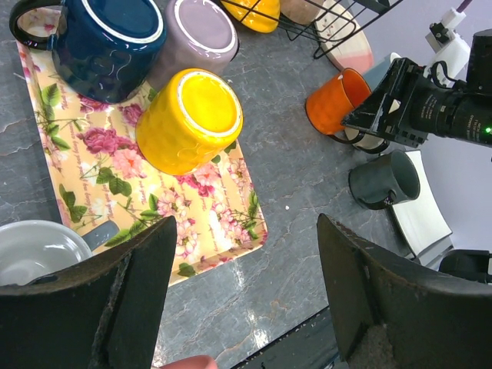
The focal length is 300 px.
> Is it wrong to say the lilac mug seen at (x=202, y=41) isn't to the right of the black handle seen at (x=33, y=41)?
Yes
> If the frame were rotated by one half-turn, where would the black handle sit relative to the lilac mug seen at (x=202, y=41), left or right?
Right
> Taking horizontal pixel position as a number rising toward the right, does the dark green mug seen at (x=383, y=182) score higher than the blue mug seen at (x=106, y=42)?
Yes
> Sorting objects by depth in ascending order, with depth measured from the camera, which comes first, the lilac mug seen at (x=202, y=41) or the orange mug seen at (x=321, y=100)?
The lilac mug
> If the image were mirrored left-to-right, which side would the yellow mug seen at (x=192, y=121) be on relative to the orange mug seen at (x=321, y=100), right or left?
Right
> An arm moving in from the image's right side grabs the first object it reaches horizontally. Which is it, the blue mug seen at (x=106, y=42) or the dark green mug seen at (x=383, y=182)?
The dark green mug
